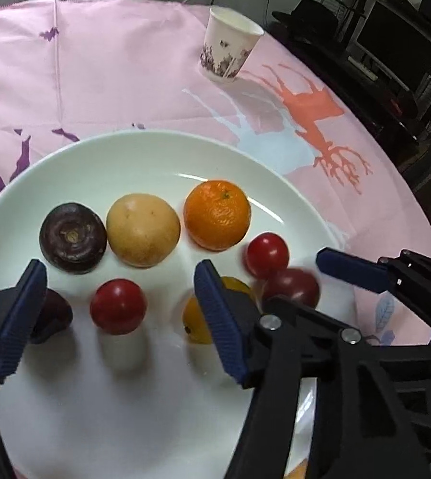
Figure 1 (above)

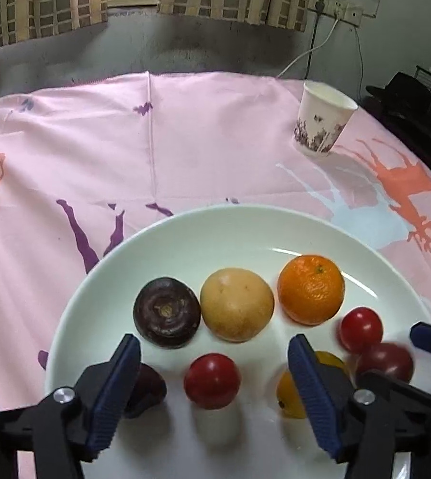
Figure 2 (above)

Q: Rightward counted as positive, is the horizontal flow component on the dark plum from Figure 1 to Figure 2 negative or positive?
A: Positive.
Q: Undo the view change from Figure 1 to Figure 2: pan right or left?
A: Right.
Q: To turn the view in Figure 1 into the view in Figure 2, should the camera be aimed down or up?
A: Up.
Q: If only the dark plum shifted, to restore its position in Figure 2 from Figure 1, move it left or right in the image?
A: Right.
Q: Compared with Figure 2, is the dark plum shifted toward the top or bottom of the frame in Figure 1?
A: Top.
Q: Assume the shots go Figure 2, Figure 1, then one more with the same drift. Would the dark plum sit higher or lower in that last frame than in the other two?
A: Higher.
